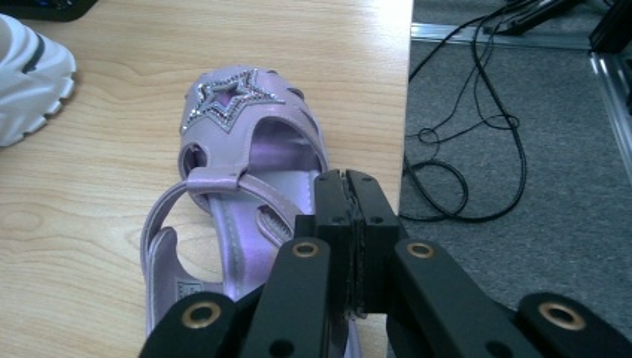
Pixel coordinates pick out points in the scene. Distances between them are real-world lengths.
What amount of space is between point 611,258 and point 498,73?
62.5 centimetres

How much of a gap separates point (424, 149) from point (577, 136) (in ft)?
1.442

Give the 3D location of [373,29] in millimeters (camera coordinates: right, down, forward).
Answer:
(44, -113, 245)

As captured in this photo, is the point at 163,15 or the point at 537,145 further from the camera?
the point at 537,145

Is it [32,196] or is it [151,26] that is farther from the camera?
[151,26]

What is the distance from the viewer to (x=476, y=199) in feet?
2.805

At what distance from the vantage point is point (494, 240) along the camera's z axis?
2.616 ft

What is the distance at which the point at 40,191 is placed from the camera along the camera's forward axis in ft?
0.620

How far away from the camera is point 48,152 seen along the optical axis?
8.03 inches

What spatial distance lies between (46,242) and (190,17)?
201 mm

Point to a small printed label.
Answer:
[184,288]

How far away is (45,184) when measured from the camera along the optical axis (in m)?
0.191

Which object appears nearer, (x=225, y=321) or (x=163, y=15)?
(x=225, y=321)

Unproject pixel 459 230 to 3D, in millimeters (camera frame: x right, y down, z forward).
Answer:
(367, 132, 819)

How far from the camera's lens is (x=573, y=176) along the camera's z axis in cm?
86.4

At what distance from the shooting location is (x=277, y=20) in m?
0.259

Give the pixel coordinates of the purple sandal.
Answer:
(246,149)

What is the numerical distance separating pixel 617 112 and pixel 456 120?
468 mm

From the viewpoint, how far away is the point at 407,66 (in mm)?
222
